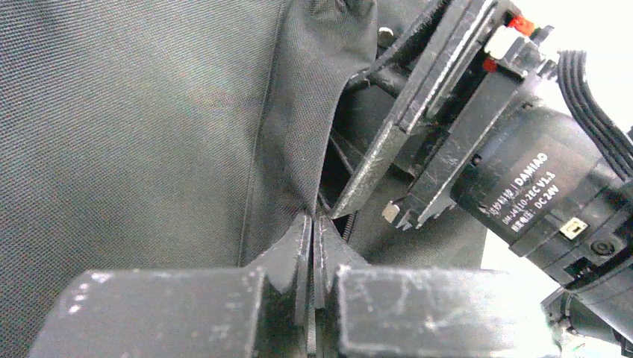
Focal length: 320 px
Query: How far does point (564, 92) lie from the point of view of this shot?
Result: About 4.7 inches
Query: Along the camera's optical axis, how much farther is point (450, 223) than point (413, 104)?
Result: About 3.3 inches
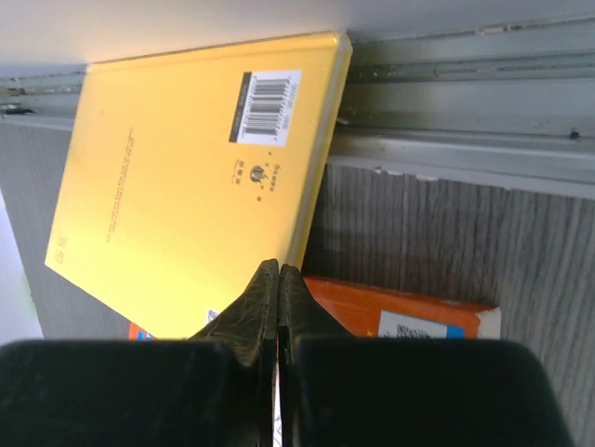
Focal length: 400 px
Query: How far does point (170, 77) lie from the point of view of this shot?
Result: About 8.3 inches
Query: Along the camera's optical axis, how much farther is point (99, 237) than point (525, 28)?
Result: About 4.0 inches
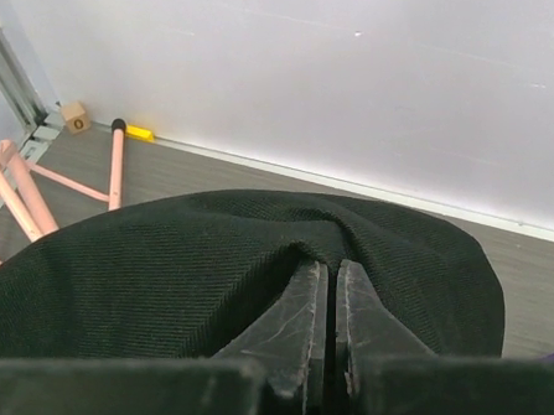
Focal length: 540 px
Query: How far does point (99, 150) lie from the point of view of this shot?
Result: About 31.4 inches
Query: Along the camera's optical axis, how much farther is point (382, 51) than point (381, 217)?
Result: About 15.5 inches
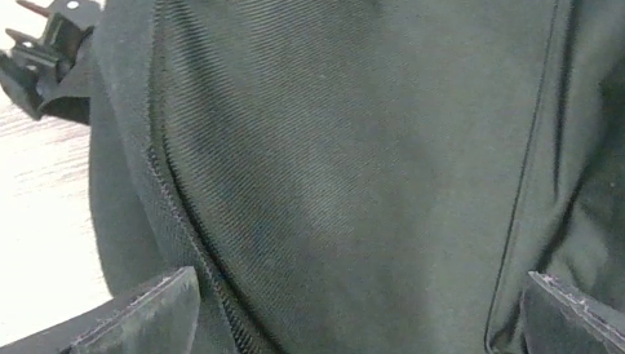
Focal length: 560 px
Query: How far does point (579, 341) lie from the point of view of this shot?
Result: About 4.0 inches
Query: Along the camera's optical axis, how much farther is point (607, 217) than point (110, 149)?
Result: About 1.5 inches
